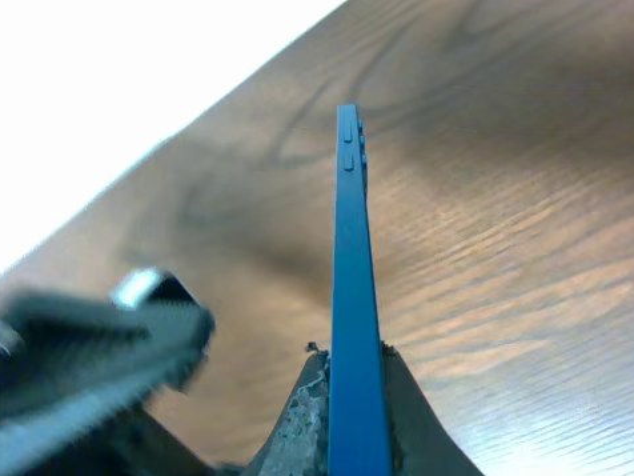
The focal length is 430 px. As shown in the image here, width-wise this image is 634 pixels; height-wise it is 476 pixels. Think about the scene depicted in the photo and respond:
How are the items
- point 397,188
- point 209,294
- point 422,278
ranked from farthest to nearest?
point 209,294 > point 397,188 > point 422,278

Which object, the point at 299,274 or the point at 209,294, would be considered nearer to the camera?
the point at 299,274

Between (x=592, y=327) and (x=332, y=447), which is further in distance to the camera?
(x=592, y=327)

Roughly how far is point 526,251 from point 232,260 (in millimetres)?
261

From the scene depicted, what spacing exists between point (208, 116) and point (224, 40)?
8.8cm

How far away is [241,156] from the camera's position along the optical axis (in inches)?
17.26

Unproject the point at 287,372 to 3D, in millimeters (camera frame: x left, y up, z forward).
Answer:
(25, -117, 376)

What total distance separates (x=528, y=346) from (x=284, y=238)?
22.1cm

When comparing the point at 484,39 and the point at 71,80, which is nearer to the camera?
the point at 484,39

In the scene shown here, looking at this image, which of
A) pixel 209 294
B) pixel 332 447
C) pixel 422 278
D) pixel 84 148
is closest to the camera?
pixel 332 447

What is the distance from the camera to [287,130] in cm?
42.0

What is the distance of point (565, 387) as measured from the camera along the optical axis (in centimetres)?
28.1

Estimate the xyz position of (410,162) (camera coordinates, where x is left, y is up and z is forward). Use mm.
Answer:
(-79, 63, 358)

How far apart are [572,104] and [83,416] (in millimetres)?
349

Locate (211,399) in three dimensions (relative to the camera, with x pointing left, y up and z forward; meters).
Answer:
(0.097, -0.149, 0.406)

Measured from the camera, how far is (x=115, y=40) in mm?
369

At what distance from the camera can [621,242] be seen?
280 millimetres

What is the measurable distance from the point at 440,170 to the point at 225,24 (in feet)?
0.757

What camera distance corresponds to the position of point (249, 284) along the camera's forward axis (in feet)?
1.341

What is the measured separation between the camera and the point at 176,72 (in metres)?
0.418

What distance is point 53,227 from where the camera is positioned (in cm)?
55.2

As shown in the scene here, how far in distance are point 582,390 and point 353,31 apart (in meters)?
0.353

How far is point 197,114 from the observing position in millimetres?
475
